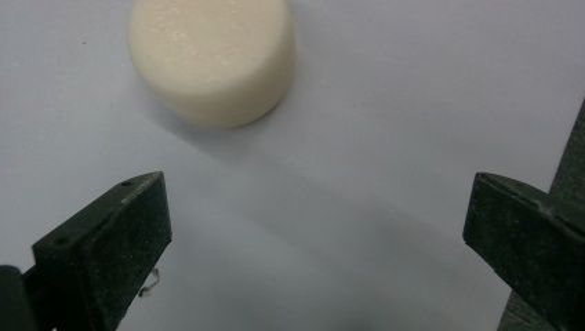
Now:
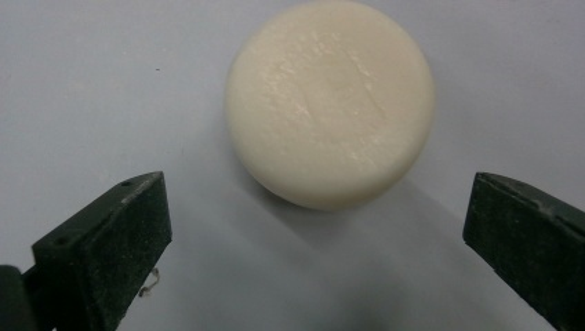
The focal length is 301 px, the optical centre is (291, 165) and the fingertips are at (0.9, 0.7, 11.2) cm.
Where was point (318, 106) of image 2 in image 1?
[197, 31]
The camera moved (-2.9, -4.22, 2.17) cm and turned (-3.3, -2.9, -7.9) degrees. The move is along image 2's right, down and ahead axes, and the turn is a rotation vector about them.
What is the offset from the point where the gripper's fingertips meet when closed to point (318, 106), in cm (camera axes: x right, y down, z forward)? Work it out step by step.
Same point in image 1: (197, 31)
Lens distortion: small
Without the rotation = (197, 31) rotated by (3.3, 2.9, 7.9) degrees = (232, 1)
Shift in y = 1 - 106 = -105 px
Pixels from centre = 1 - 165 = -164 px
Depth = (focal length · move down - pixels from centre · move ahead) / shift = (301 · (-4.22) - (-164) · 2.17) / (-105) = (-1270.22 - (-355.88)) / (-105) = -914.34 / (-105) = 8.7 cm
Right of the camera = (x - centre x) · depth / focal length = (318 - 291) · 8.7 / 301 = 0.8 cm
Down from the camera = (y - centre y) · depth / focal length = (106 - 165) · 8.7 / 301 = -1.7 cm
From the fingertips = (right, down, depth) - fingertips = (0.8, -1.7, 8.7) - (0.9, 0.7, 11.2) = (-0.1, -2.4, -2.5) cm
Between the fingers? no
